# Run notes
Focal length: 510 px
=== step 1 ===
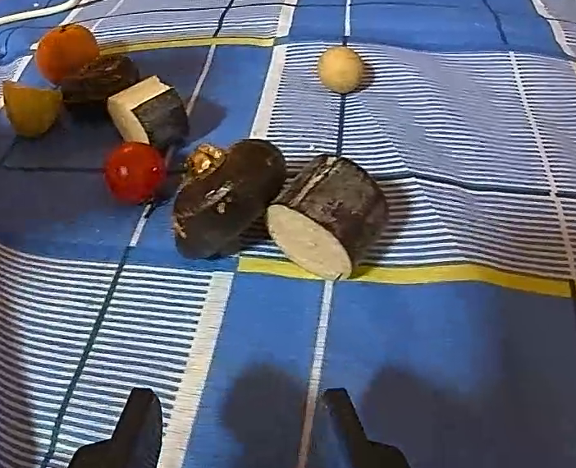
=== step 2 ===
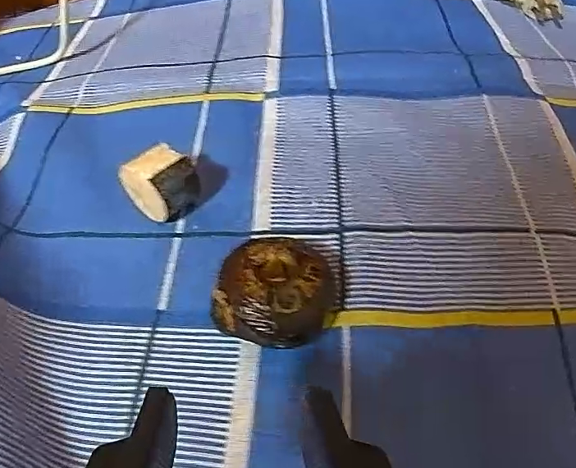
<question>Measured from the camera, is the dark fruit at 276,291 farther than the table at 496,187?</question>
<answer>No.</answer>
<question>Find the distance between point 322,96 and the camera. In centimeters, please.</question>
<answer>30.0cm.</answer>
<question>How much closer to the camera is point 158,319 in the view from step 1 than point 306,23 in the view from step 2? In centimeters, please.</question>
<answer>19.0cm.</answer>
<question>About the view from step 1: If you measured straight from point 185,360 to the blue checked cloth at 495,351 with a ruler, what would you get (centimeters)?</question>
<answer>10.2cm.</answer>
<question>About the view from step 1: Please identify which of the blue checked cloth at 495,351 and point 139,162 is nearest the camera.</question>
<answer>The blue checked cloth at 495,351.</answer>
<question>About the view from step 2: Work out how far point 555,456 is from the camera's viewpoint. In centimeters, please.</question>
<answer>15.3cm.</answer>
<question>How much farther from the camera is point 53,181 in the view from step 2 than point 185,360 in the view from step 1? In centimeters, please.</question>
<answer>10.8cm.</answer>
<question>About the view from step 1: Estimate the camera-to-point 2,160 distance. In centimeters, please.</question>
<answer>23.6cm.</answer>
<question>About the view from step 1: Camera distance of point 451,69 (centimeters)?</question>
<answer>25.0cm.</answer>
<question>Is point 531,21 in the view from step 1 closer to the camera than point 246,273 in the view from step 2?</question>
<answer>No.</answer>
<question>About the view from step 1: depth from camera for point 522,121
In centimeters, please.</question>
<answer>22.4cm.</answer>
